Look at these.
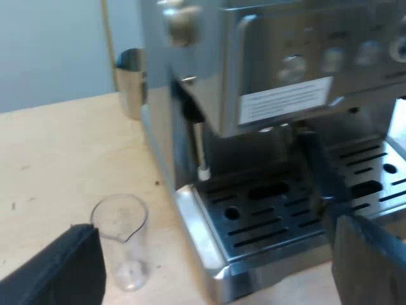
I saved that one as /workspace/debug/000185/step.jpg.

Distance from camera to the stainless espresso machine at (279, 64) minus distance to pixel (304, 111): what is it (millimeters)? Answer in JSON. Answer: {"estimate_mm": -38}
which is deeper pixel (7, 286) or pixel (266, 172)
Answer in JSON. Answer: {"estimate": "pixel (266, 172)"}
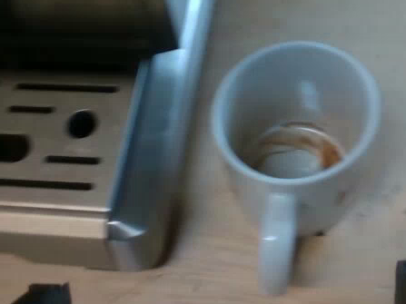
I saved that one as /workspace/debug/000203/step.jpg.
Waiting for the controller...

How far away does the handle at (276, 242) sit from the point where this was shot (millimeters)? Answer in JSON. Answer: {"estimate_mm": 270}
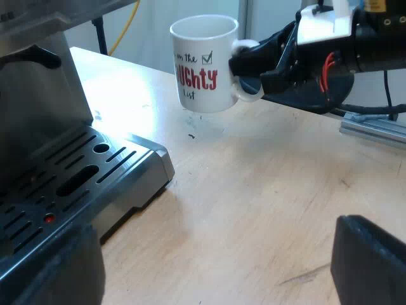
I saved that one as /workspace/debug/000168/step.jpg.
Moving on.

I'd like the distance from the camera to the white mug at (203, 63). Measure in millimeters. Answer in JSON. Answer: {"estimate_mm": 436}
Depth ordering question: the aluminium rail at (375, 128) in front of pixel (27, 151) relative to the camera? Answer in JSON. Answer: {"estimate": false}
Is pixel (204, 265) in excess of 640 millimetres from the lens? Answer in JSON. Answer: {"estimate": false}
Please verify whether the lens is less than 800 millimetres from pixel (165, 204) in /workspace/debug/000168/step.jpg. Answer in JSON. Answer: {"estimate": true}
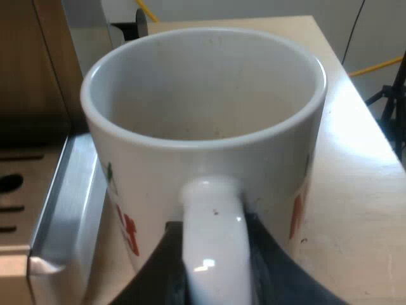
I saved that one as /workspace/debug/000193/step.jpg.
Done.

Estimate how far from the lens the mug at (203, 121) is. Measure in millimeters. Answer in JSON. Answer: {"estimate_mm": 186}
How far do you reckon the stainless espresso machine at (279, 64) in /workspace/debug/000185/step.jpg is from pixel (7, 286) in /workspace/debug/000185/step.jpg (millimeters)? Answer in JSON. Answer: {"estimate_mm": 202}
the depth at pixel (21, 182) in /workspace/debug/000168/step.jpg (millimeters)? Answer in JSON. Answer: {"estimate_mm": 416}
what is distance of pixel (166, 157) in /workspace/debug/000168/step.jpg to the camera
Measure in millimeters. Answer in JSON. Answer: {"estimate_mm": 468}
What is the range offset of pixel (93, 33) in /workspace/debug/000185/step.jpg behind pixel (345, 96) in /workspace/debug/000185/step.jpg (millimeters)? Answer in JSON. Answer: {"estimate_mm": 647}
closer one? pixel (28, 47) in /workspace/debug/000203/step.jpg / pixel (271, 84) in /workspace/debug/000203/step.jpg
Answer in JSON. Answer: {"estimate": "pixel (271, 84) in /workspace/debug/000203/step.jpg"}
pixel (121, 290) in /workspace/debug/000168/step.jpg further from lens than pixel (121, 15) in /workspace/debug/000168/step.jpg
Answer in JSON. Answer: {"estimate": false}
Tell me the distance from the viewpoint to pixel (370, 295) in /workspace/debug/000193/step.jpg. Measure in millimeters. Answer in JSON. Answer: {"estimate_mm": 273}
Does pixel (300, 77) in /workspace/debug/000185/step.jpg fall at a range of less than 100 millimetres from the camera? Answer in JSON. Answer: {"estimate": false}
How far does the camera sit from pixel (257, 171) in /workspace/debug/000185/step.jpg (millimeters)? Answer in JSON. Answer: {"estimate_mm": 479}
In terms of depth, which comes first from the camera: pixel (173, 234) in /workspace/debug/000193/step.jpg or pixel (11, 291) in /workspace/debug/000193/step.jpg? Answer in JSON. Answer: {"estimate": "pixel (173, 234) in /workspace/debug/000193/step.jpg"}
